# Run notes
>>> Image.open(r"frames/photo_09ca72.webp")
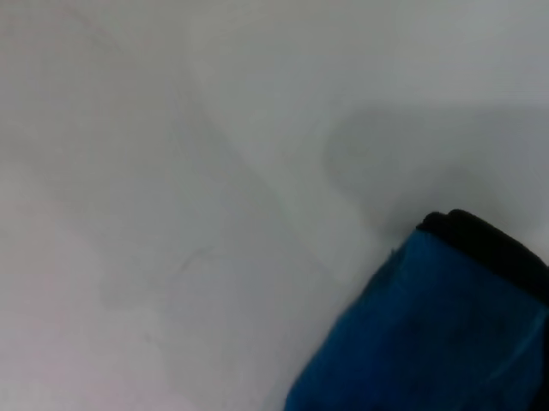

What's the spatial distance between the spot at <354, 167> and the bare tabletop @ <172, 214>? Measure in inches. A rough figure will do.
3 inches
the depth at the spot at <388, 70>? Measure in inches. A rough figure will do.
9 inches
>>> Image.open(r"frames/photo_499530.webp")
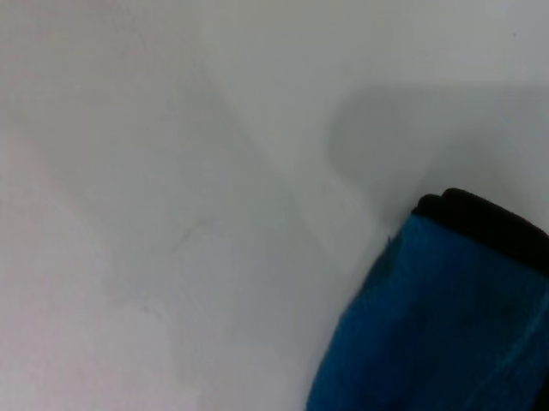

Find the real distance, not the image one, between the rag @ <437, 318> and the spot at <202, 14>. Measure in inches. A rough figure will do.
6 inches
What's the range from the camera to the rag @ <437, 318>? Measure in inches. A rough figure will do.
8 inches
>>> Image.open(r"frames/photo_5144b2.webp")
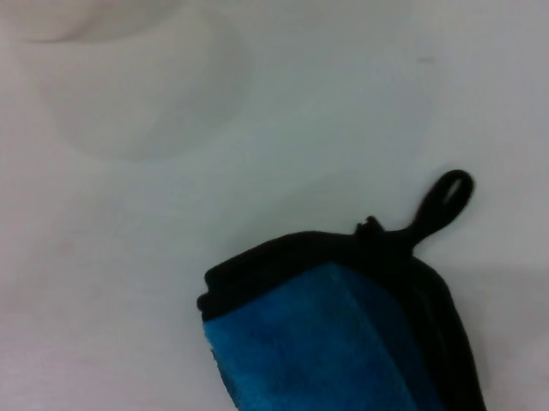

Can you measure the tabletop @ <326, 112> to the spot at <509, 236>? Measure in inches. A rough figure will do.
4 inches
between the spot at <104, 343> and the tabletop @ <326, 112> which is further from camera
the tabletop @ <326, 112>
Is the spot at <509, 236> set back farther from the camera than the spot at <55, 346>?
yes
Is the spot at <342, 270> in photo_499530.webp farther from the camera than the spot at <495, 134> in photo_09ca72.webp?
no
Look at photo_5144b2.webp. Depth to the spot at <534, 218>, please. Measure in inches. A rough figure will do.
9 inches
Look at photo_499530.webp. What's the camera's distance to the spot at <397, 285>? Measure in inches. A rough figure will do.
8 inches
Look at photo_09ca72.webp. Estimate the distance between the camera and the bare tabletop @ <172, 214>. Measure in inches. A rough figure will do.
8 inches
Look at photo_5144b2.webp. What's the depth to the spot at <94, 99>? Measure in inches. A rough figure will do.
8 inches
